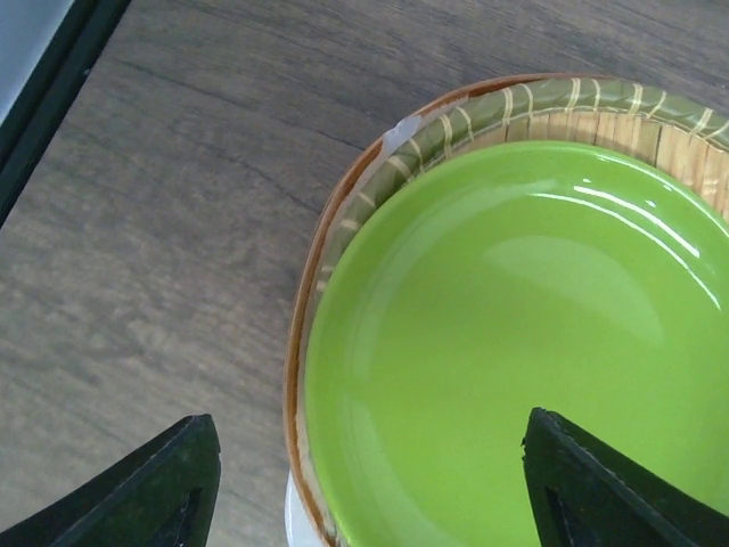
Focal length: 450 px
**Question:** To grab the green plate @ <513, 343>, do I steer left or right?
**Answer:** Right.

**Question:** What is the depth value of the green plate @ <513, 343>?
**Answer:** Approx. 14.6 cm.

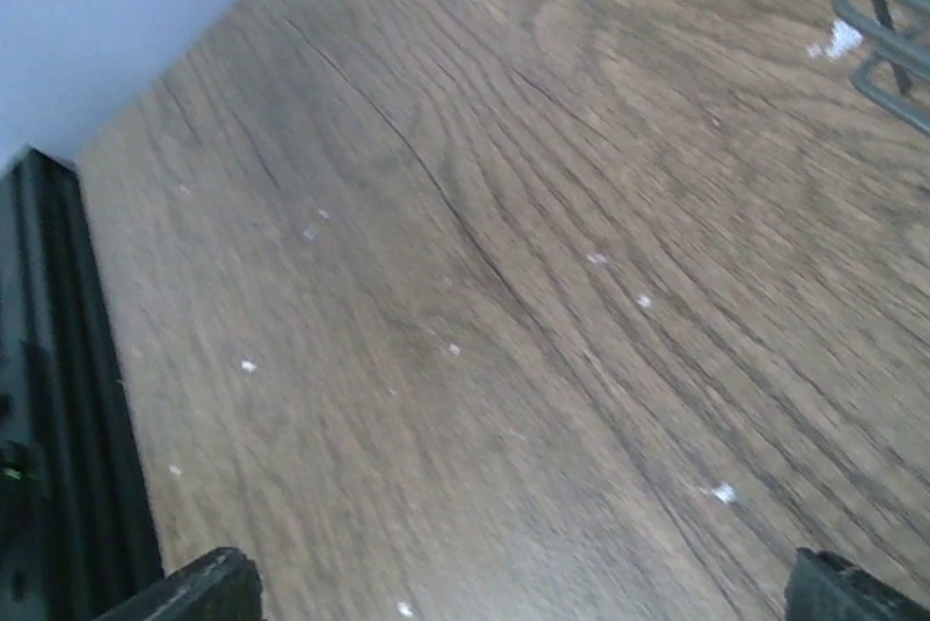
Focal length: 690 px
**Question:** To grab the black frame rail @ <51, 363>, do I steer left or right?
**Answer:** Left.

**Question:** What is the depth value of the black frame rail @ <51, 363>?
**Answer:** Approx. 37.4 cm.

